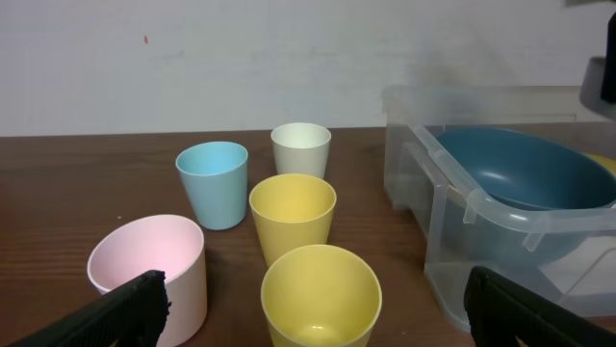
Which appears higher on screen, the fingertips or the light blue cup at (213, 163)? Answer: The light blue cup at (213, 163)
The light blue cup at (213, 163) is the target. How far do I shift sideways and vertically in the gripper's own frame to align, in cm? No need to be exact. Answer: Left by 11 cm, down by 8 cm
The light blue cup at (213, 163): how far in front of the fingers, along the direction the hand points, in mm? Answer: About 262 mm
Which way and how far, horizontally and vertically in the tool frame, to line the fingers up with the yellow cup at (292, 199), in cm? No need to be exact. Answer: Left by 2 cm, down by 9 cm
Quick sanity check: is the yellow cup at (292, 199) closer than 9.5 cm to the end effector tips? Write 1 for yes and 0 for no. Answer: 0
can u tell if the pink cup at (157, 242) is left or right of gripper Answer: Left
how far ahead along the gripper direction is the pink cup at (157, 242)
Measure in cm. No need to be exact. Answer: About 14 cm
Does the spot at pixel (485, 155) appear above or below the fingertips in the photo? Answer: Above
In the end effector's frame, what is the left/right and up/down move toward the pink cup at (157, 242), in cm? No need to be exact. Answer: Left by 13 cm, down by 9 cm
